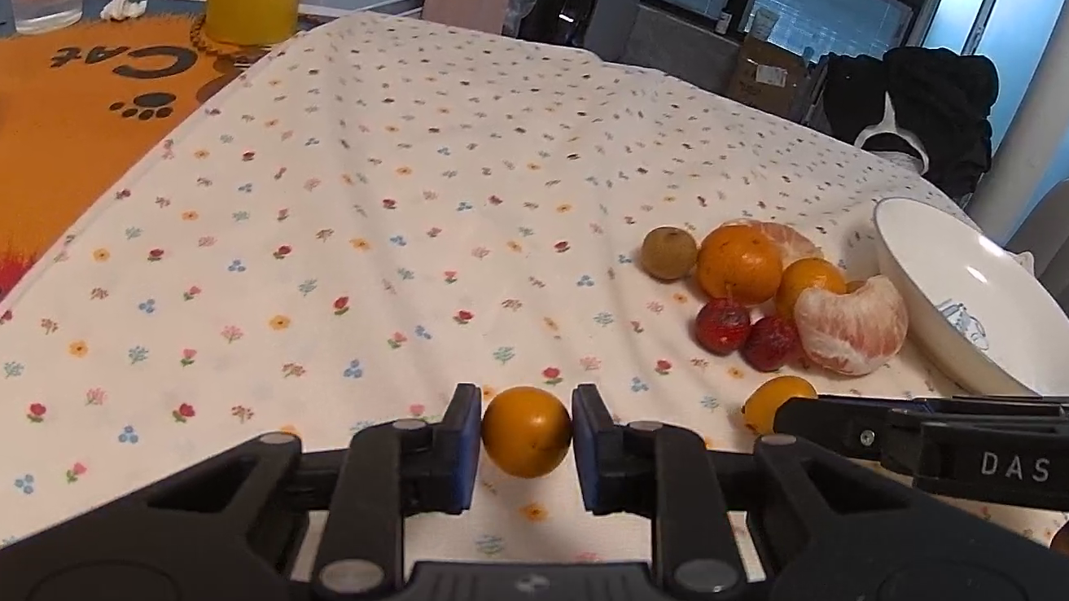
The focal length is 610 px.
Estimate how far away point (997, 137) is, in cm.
114.4
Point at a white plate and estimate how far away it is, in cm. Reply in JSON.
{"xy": [994, 330], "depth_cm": 34.1}
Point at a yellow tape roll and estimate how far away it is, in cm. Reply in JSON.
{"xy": [252, 2], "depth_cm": 40.0}
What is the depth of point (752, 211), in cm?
38.4
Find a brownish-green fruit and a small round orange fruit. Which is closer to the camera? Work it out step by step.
Brownish-green fruit: pixel (668, 252), depth ~ 28.6 cm
Small round orange fruit: pixel (524, 425), depth ~ 13.7 cm
Compare the depths: 13.7 < 28.6
Closer to the camera: small round orange fruit
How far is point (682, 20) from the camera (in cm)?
262.4
